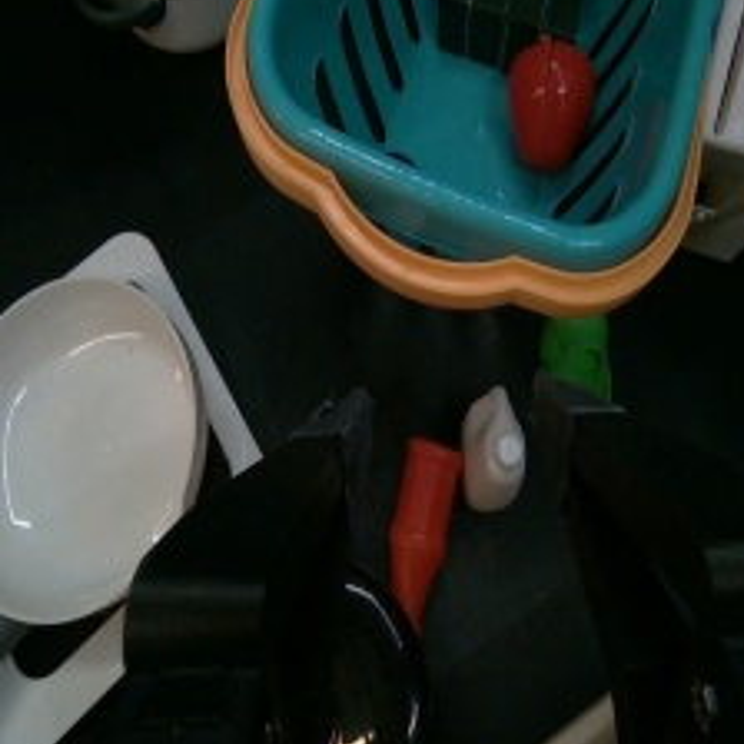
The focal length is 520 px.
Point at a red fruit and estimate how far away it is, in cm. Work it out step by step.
Location: (553, 104)
Edges: (513, 104), (589, 104)
Size in pixels = 589 - 513 = 76 px
Real size ~ 4.3 cm
Distance from the camera = focal length * real size / size in pixels = 520 * 4.3 / 76 = 29.4 cm
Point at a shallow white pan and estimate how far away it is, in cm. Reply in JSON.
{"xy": [97, 436], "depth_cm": 25.7}
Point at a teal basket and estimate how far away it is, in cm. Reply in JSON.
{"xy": [463, 124], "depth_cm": 33.2}
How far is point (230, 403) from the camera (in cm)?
27.9
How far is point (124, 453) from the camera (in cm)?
25.5
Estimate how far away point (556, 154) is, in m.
0.300
